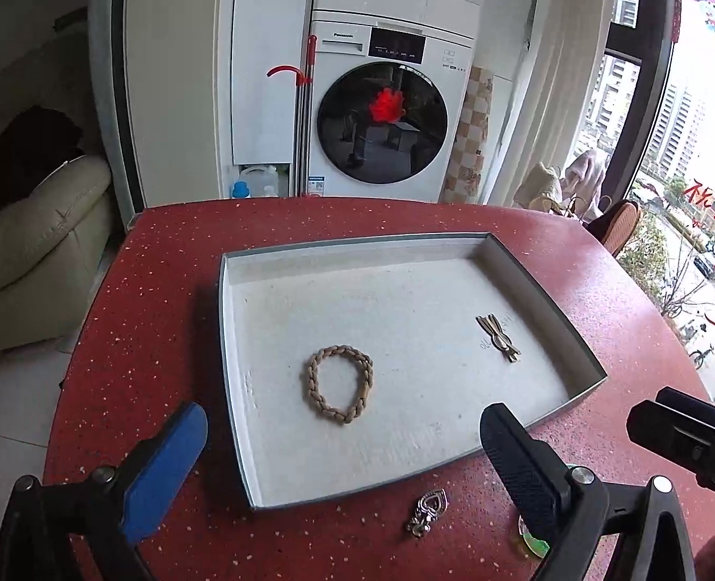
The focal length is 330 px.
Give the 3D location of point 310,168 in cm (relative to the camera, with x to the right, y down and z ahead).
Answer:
(-17.4, -47.0, 119.1)

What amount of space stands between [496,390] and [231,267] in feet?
0.820

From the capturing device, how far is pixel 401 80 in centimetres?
100.4

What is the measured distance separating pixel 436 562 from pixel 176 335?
0.259 m

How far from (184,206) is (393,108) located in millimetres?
954

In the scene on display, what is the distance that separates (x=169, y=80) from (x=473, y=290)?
876 millimetres

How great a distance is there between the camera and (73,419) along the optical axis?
0.167 meters

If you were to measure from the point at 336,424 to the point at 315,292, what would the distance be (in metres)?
0.129

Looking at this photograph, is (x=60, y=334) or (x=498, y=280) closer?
(x=498, y=280)

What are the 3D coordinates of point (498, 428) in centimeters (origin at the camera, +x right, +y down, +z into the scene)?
(4.6, 4.3, 9.2)

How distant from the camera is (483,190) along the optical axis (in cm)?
146.2

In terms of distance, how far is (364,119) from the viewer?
1.094 meters

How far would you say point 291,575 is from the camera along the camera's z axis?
13.0cm

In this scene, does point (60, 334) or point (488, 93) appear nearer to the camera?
point (60, 334)

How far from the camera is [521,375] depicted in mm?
253

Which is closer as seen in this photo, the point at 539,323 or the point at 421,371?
the point at 421,371

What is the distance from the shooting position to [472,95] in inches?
44.38

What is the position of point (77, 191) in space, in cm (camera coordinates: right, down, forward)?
(-70.1, -26.6, 57.7)

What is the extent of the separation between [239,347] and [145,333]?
3.66 inches

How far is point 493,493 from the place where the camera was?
179 mm

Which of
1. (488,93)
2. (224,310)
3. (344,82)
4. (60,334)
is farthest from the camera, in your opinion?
(488,93)

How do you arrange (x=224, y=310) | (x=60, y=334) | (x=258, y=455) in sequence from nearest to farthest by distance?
1. (x=258, y=455)
2. (x=224, y=310)
3. (x=60, y=334)

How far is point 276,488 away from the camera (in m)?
0.168
